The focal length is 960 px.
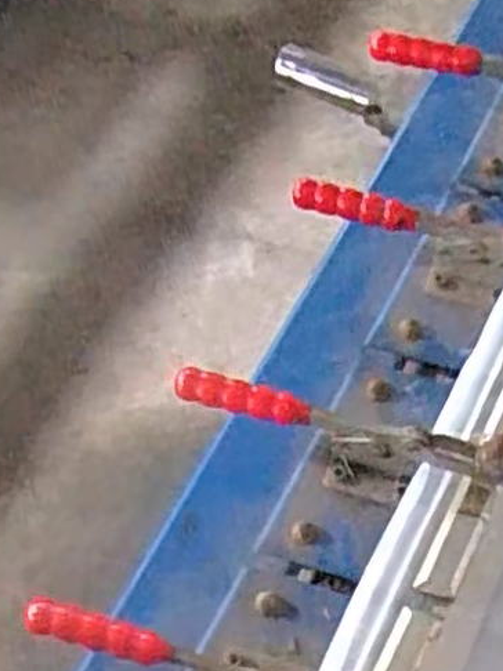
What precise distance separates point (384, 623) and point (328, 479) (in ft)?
0.341

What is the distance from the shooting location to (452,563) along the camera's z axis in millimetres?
549

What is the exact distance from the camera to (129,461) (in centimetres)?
139.6

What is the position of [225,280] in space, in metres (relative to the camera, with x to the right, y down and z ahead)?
(-0.040, -0.088, 1.621)

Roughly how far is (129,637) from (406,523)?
170 millimetres

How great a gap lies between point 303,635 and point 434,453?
0.438 ft

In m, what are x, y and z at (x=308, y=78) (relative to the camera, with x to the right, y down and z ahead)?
(0.053, -0.229, 0.890)

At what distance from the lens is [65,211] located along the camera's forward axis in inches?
65.91

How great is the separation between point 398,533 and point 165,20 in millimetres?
1790

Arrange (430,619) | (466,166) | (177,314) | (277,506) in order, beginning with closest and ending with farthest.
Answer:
1. (430,619)
2. (277,506)
3. (466,166)
4. (177,314)

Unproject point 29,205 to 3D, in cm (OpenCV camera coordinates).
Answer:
(-36.8, -21.4, 169.4)

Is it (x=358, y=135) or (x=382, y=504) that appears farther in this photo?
(x=358, y=135)

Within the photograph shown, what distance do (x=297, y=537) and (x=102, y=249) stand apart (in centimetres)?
114.2

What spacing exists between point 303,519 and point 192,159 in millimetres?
1139

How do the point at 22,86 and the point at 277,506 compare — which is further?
the point at 22,86

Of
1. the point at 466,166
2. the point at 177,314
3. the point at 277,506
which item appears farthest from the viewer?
the point at 177,314

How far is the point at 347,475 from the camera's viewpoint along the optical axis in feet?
1.953

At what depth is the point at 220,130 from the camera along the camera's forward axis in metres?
1.643

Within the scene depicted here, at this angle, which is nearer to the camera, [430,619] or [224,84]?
[430,619]

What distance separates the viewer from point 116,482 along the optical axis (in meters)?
1.384

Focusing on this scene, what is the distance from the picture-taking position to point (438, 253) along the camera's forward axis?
0.664 m

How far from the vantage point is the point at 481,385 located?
60.9cm

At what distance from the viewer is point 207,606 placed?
574mm
